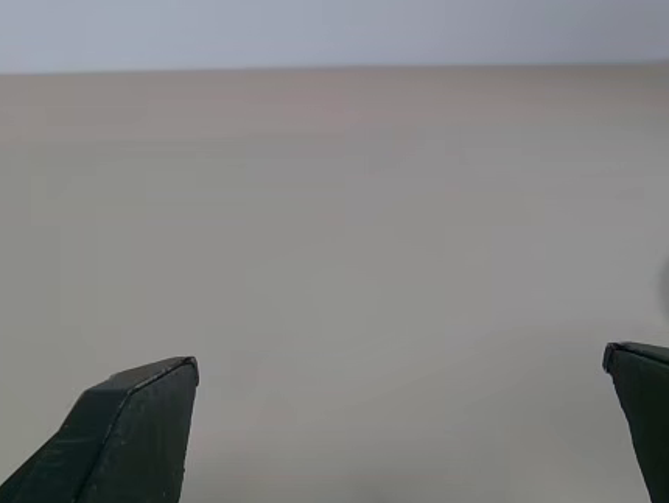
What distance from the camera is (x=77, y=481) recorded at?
0.060 meters

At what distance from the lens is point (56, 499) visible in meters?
0.059

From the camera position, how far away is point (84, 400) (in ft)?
0.242

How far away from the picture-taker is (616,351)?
101 millimetres

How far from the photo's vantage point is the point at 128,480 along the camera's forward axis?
6.8 centimetres

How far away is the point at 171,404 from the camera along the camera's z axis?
8.9 cm

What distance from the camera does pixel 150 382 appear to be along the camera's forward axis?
0.082 m

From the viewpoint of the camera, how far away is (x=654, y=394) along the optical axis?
88mm

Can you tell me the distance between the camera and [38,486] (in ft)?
0.198
